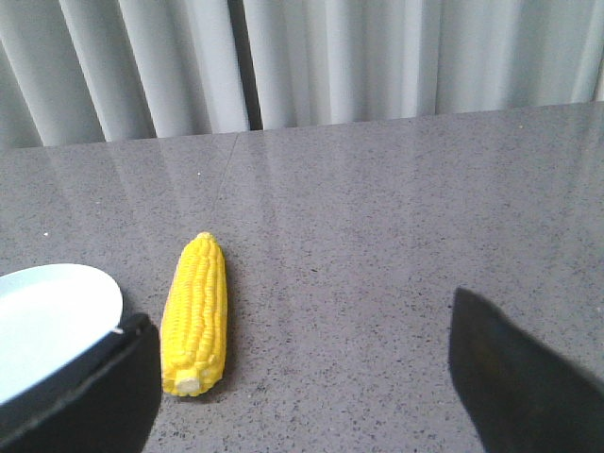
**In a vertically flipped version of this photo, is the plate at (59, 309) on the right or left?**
Left

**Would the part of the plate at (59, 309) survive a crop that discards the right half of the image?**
Yes

